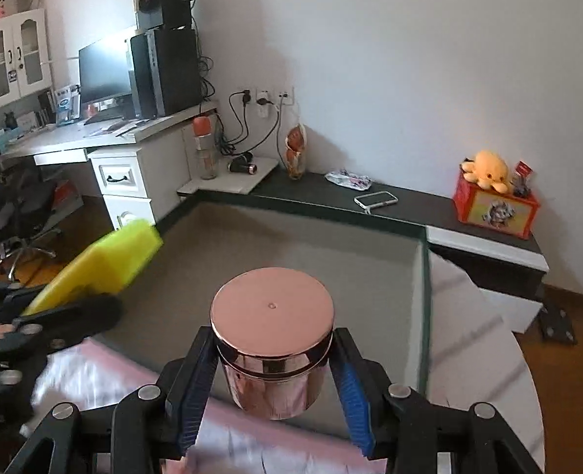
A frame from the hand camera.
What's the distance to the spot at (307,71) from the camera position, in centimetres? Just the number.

109

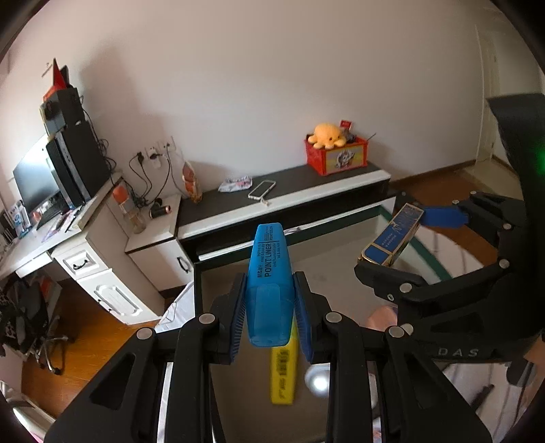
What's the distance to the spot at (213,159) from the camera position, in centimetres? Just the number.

110

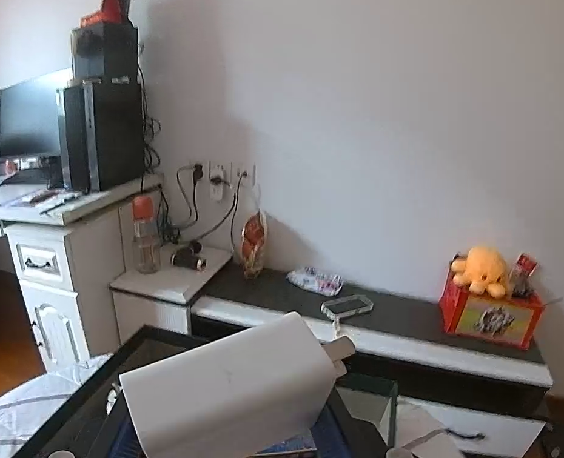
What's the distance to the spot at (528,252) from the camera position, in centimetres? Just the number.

112

